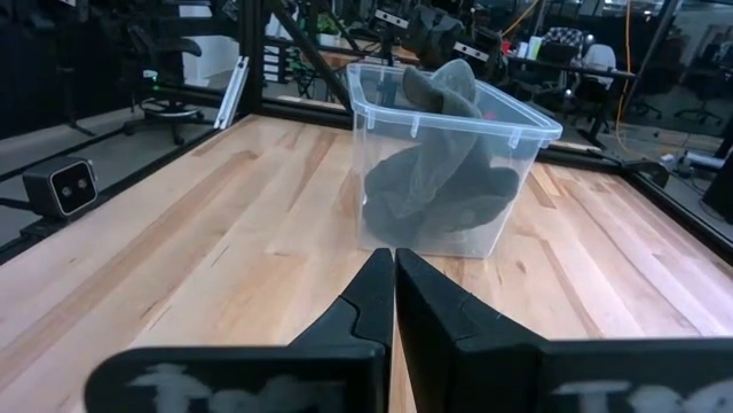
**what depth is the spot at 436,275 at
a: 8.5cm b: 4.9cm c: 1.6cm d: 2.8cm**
a

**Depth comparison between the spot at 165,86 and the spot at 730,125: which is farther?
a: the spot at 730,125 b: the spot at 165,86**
a

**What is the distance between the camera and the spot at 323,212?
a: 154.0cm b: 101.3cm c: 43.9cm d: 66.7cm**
c

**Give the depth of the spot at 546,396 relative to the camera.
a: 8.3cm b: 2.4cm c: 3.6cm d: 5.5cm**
c

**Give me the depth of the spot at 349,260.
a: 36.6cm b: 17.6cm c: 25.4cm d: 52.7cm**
a

